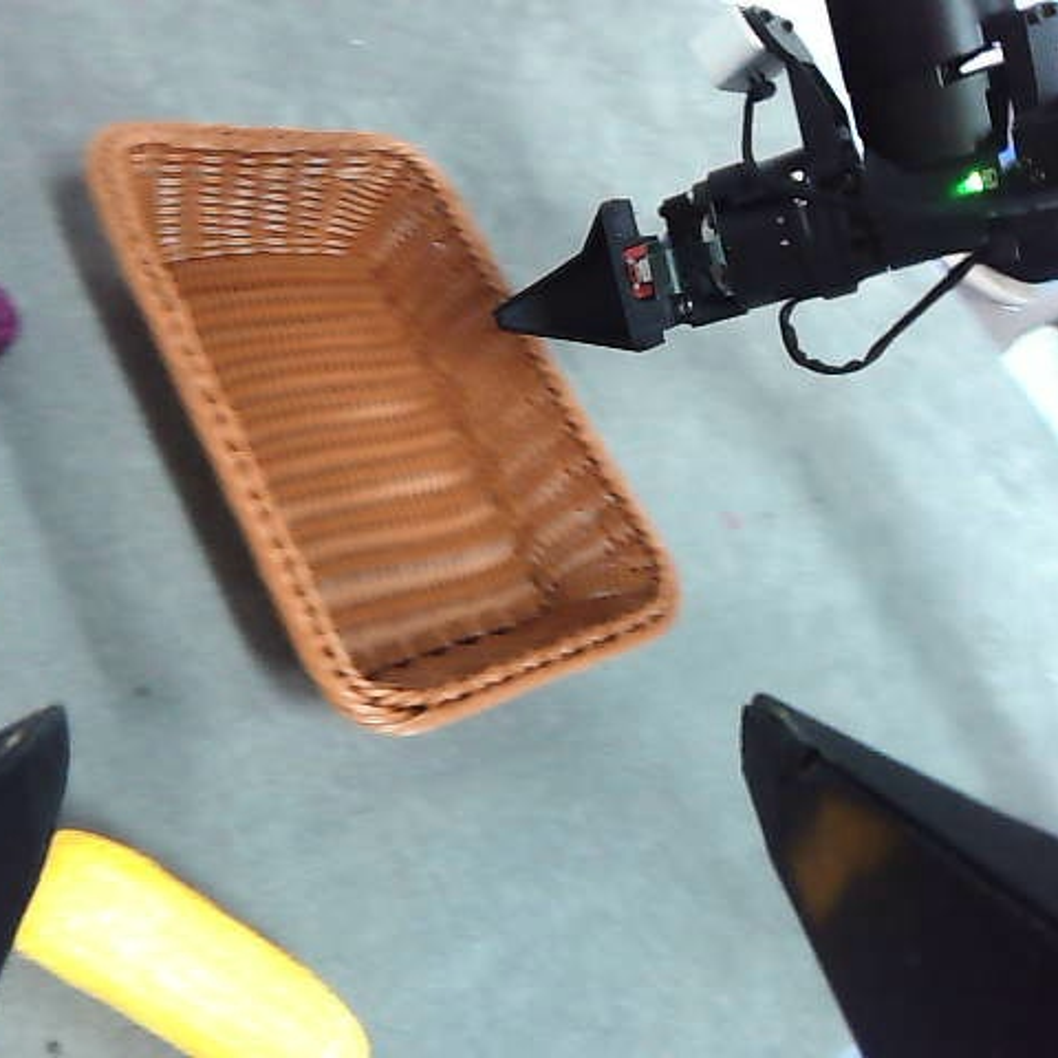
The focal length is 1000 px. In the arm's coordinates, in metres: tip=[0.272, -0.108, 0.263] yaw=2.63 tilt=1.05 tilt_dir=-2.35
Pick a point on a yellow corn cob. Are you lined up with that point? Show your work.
Yellow corn cob: pixel (115, 926)
Spot straight below the gripper: (76, 1042)
Gap right in the image ≈ -0.001 m
Gap up in the image ≈ 0.026 m
Image right, in the arm's axes = (cos(yaw), sin(yaw)) = (cos(2.63), sin(2.63)) = (-0.872, 0.490)
Image up, in the arm's axes = (-sin(yaw), cos(yaw)) = (-0.490, -0.872)
Move = gap right × image right + gap up × image up = -0.001 × (-0.872, 0.490) + 0.026 × (-0.490, -0.872) = (-0.012, -0.023) m
New position = tip + move = (0.272, -0.108) + (-0.012, -0.023) = (0.260, -0.131) m
Distance to move = √((-0.012)² + (-0.023)²) = 0.026 m
Lined up (within 0.02 m)? 0.026 ≥ 0.02, so no
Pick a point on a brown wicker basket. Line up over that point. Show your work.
Brown wicker basket: pixel (452, 545)
Spot straight below the gripper: (76, 1042)
Gap right in the image ≈ 0.136 m
Gap up in the image ≈ 0.226 m
Image right, in the arm's axes = (cos(yaw), sin(yaw)) = (cos(2.63), sin(2.63)) = (-0.872, 0.490)
Image up, in the arm's axes = (-sin(yaw), cos(yaw)) = (-0.490, -0.872)
Move = gap right × image right + gap up × image up = 0.136 × (-0.872, 0.490) + 0.226 × (-0.490, -0.872) = (-0.229, -0.130) m
New position = tip + move = (0.272, -0.108) + (-0.229, -0.130) = (0.043, -0.238) m
Distance to move = √((-0.229)² + (-0.130)²) = 0.263 m
Lined up to begin with (within 0.02 m)? 0.263 ≥ 0.02, so no
